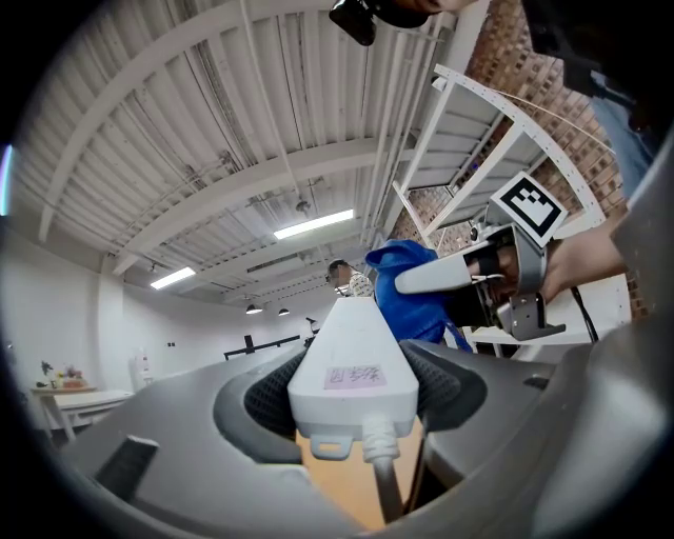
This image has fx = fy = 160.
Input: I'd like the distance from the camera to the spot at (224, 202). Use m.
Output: 1.47
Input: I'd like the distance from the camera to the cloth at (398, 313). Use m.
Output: 0.16
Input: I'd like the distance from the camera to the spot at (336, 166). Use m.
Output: 1.59
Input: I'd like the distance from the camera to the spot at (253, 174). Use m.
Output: 1.46
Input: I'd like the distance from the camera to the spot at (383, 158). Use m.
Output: 1.74
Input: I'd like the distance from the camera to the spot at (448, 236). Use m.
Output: 1.72
